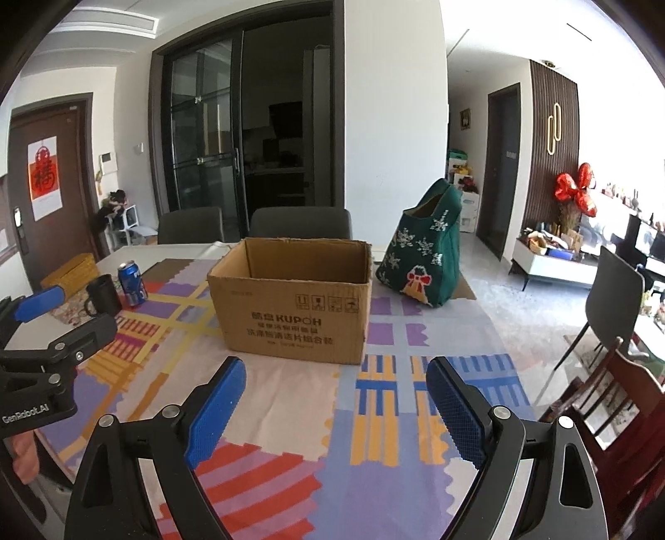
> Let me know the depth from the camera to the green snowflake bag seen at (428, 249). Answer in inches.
Around 18.5 in.
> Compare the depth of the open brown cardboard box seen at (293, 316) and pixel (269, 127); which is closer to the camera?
Going with the open brown cardboard box seen at (293, 316).
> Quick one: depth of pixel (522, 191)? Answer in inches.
Depth: 75.4 in.
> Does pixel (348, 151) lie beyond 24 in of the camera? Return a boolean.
true
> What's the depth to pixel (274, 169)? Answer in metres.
Roughly 2.859 m from the viewpoint.
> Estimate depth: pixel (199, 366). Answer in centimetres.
Close to 36.8 cm.
